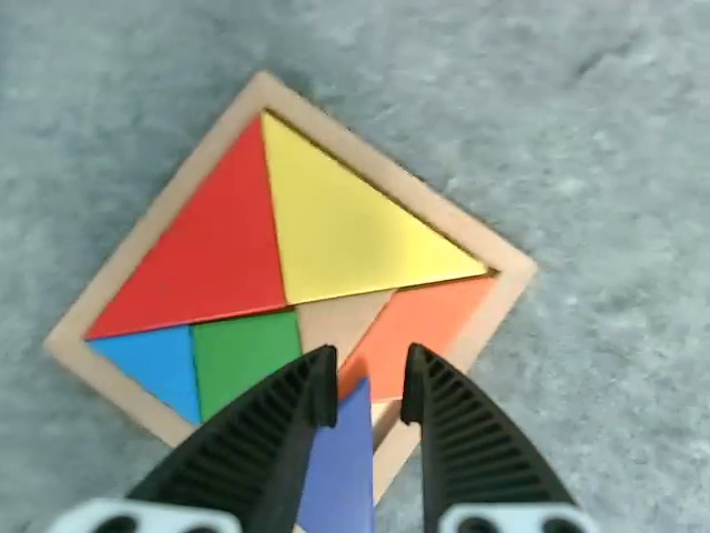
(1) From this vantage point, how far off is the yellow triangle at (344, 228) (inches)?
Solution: ~6.9 inches
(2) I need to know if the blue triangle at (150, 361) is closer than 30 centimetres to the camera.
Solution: Yes
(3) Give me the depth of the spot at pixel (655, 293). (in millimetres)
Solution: ~180 millimetres
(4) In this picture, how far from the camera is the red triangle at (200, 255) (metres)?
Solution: ~0.173 metres
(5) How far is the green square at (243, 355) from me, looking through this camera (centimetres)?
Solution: ~17.1 centimetres
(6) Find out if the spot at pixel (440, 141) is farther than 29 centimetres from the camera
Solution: No
